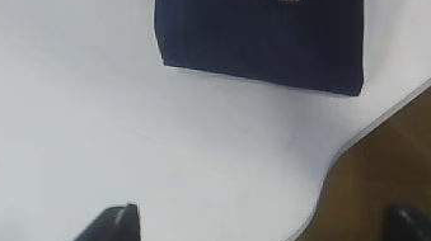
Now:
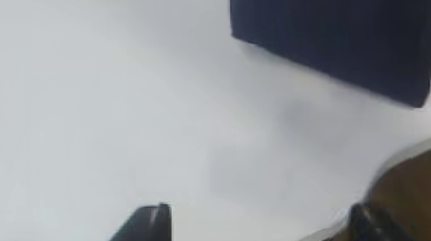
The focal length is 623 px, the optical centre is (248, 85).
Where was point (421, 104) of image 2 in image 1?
[358, 92]
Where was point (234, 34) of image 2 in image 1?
[165, 63]
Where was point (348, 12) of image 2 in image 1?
[273, 33]
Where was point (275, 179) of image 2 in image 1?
[234, 201]
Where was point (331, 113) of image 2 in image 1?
[275, 120]
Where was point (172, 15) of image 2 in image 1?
[99, 44]
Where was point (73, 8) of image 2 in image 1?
out of view
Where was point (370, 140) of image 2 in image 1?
[317, 140]
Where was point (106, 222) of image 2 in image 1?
out of view
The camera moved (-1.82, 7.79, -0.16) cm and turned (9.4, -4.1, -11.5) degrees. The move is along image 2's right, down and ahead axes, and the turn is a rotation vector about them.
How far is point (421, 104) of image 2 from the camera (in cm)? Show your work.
Same point in image 1: (358, 92)
Lens distortion: small
Without the rotation = (358, 92) rotated by (-9.4, 4.1, 11.5) degrees = (393, 223)
Disparity in y = 223 - 104 = 119 px
Pixels from centre = 223 - 85 = 138 px
Depth = (focal length * move down - pixels from centre * move ahead) / disparity = (623 * 7.79 - 138 * (-0.16)) / 119 = (4853.17 - (-22.08)) / 119 = 4875.25 / 119 = 41.0 cm
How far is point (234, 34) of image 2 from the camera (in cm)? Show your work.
Same point in image 1: (165, 63)
Lens distortion: small
Without the rotation = (165, 63) rotated by (-9.4, 4.1, 11.5) degrees = (205, 153)
Disparity in y = 153 - 34 = 119 px
Pixels from centre = 153 - 85 = 68 px
Depth = (focal length * move down - pixels from centre * move ahead) / disparity = (623 * 7.79 - 68 * (-0.16)) / 119 = (4853.17 - (-10.88)) / 119 = 4864.05 / 119 = 40.9 cm
